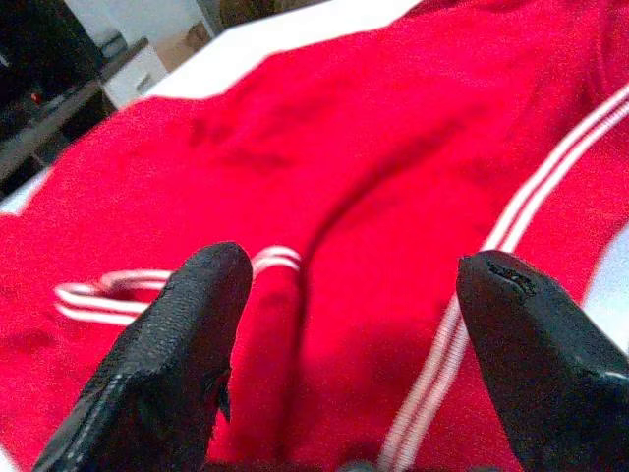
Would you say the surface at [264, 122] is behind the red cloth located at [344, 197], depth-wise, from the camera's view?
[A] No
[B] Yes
B

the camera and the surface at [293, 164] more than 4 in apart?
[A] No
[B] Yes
B

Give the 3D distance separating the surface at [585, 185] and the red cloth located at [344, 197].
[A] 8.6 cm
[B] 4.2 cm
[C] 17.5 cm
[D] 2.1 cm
A

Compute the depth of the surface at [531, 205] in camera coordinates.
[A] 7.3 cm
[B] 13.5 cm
B

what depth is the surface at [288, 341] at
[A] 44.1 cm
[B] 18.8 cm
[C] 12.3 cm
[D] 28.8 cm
C

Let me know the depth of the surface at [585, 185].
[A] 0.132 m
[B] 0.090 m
A

